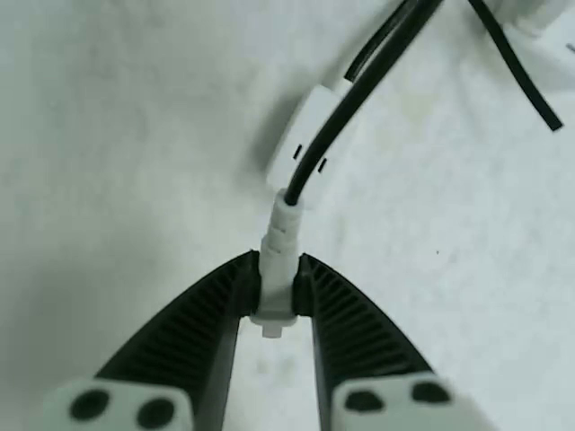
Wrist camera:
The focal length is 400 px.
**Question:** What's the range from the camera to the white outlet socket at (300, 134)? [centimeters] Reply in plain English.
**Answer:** The depth is 17 cm.

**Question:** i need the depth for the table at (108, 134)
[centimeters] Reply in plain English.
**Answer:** The depth is 19 cm.

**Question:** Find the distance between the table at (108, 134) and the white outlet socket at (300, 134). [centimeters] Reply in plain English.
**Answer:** Somewhere around 9 cm.

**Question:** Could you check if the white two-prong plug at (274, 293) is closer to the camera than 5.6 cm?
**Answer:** No.

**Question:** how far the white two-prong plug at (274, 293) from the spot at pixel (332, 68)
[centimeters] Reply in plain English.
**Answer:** Best guess: 11 cm.

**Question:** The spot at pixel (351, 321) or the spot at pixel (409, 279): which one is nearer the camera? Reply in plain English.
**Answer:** The spot at pixel (351, 321) is closer to the camera.

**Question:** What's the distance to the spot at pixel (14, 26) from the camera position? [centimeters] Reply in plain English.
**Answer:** 18 cm or so.

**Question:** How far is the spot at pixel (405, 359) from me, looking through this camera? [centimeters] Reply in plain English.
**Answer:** Around 9 cm.

